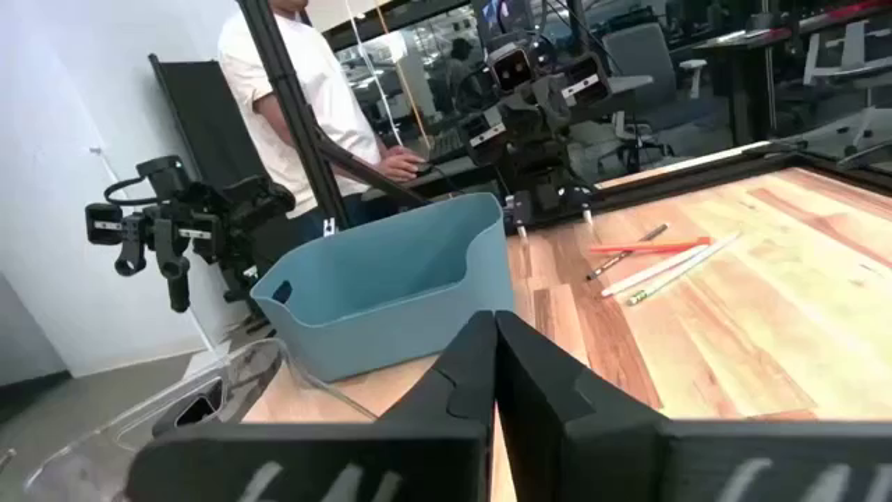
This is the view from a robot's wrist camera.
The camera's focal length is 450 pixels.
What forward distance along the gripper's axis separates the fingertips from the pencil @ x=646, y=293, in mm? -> 332 mm
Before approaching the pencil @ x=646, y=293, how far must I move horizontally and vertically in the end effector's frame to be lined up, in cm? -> right: 18.9 cm, then down: 15.2 cm
